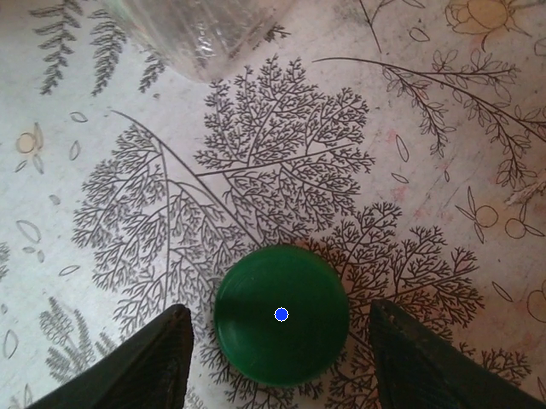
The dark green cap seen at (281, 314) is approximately 39 mm in width.
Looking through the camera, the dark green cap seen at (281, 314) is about 93 mm away.
